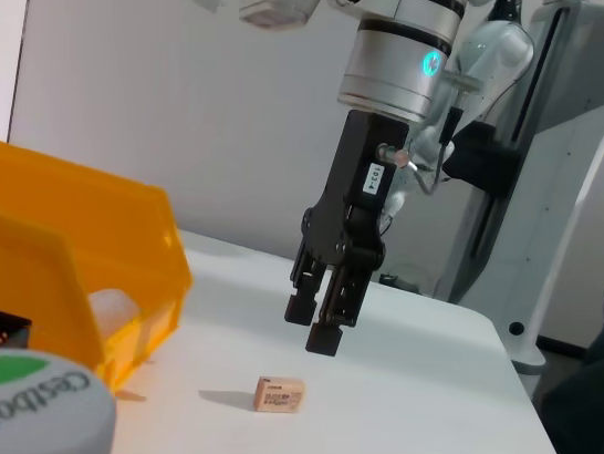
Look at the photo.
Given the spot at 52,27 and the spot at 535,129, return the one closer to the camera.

the spot at 52,27

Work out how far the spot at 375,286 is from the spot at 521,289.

~138.6 cm

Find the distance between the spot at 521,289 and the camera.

~203.3 cm

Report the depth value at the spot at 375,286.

~77.5 cm

